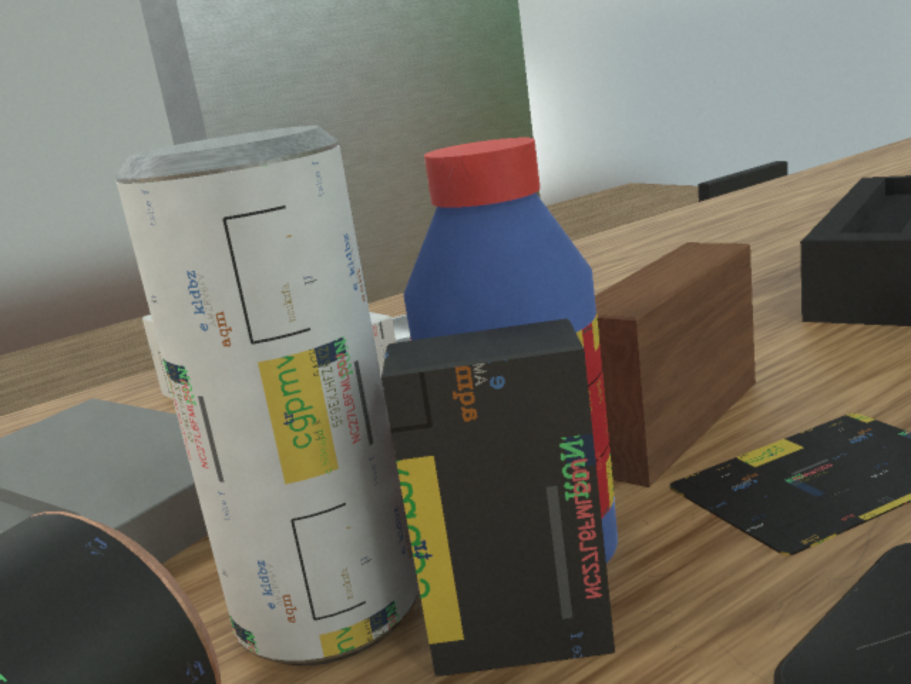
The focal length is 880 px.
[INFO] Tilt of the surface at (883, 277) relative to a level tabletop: 90°
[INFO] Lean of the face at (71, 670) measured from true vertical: 36°
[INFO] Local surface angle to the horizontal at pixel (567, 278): 61°
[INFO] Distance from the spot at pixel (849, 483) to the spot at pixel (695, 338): 69 millimeters
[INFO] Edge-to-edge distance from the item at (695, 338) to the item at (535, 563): 64 millimeters
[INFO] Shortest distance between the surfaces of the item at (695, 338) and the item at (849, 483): 5 millimeters
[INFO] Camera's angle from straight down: 72°
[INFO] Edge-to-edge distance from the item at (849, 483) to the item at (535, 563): 53 millimeters
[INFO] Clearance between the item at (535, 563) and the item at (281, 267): 7 millimeters
